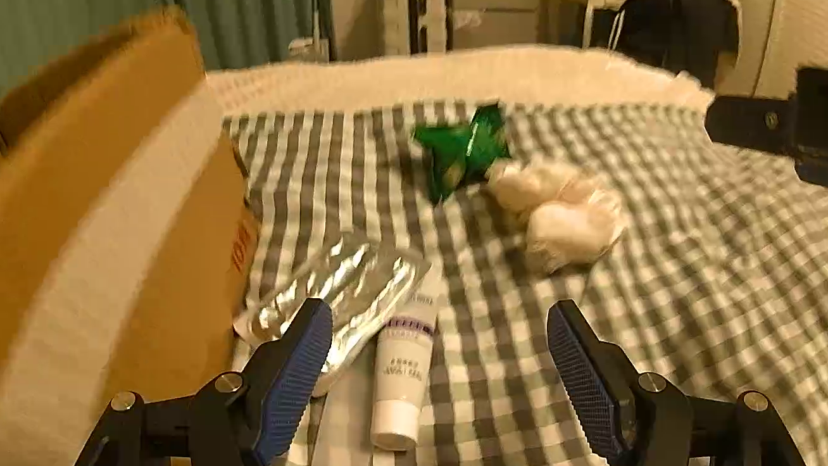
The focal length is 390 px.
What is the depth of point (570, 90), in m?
0.38
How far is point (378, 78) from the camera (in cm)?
40.8
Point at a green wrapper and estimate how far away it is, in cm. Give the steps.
Location: (461, 152)
Endpoints: (429, 164), (505, 140)
Size in the image = sqrt((505 - 429)**2 + (164 - 140)**2) = 80 px
Actual size ~ 5.9 cm
Distance from the camera = focal length * actual size / size in the image = 390 * 5.9 / 80 = 28.8 cm
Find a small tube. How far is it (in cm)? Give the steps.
Location: (402, 350)
Endpoints: (377, 351), (431, 359)
Size in the image = sqrt((431 - 377)**2 + (359 - 351)**2) = 55 px
Actual size ~ 2.5 cm
Distance from the camera = focal length * actual size / size in the image = 390 * 2.5 / 55 = 17.7 cm
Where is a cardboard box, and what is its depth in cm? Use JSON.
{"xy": [103, 230], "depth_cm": 8.4}
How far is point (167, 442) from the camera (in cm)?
5.5
